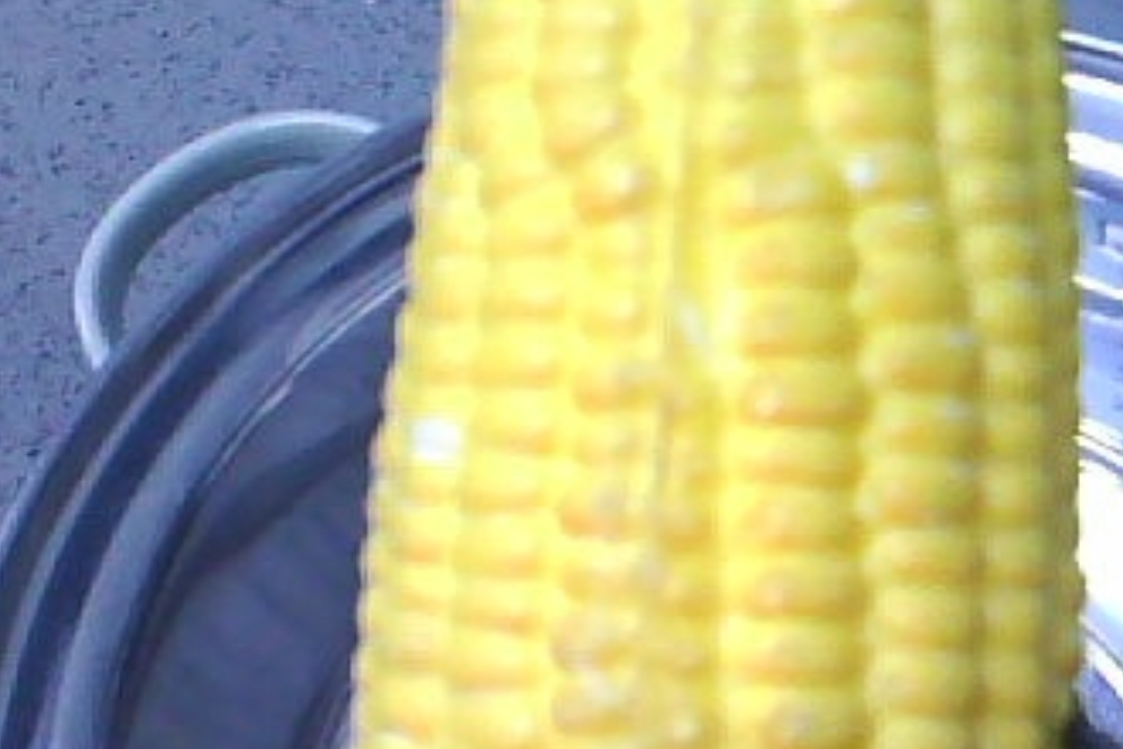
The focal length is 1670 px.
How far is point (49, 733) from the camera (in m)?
0.235
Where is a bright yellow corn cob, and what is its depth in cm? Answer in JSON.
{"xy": [723, 590], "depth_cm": 9.2}
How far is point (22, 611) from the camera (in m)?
0.241
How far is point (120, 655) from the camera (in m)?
0.248
